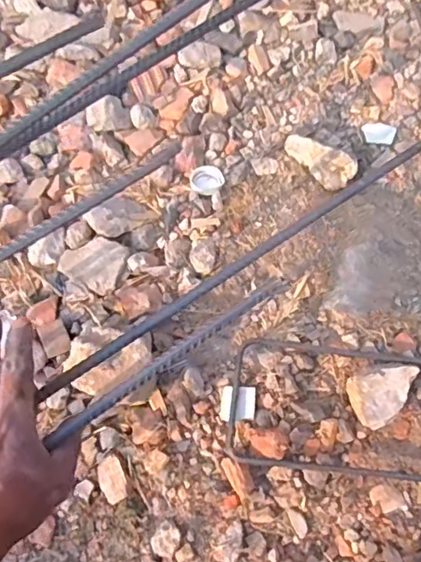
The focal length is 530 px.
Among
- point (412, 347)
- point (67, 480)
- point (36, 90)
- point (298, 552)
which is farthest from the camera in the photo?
point (36, 90)

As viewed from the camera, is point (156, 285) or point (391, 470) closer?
point (391, 470)

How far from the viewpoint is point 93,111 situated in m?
0.694

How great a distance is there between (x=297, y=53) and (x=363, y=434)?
498 mm

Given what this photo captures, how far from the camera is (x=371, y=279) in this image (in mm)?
613

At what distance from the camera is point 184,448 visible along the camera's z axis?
1.829ft

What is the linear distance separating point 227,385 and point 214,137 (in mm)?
318

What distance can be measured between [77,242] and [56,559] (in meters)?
0.343

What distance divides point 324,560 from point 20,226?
1.625 ft

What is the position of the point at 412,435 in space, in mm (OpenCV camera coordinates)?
(218, 166, 560)

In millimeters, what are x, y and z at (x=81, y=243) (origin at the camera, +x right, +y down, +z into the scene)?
(-152, -43, 641)

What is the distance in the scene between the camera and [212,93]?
27.95 inches

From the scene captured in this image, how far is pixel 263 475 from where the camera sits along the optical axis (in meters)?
0.546

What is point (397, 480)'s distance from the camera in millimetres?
535

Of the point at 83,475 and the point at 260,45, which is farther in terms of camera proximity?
the point at 260,45

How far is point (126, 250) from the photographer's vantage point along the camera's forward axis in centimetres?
63.1

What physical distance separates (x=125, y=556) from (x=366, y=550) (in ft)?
0.787

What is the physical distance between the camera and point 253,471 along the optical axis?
549 millimetres

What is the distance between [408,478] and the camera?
0.531 metres

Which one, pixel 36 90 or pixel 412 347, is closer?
pixel 412 347

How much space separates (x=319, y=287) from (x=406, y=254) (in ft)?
0.378

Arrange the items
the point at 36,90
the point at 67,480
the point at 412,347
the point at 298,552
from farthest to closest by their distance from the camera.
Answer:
1. the point at 36,90
2. the point at 412,347
3. the point at 298,552
4. the point at 67,480

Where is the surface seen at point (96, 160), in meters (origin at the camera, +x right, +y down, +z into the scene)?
(-0.141, -0.150, 0.681)
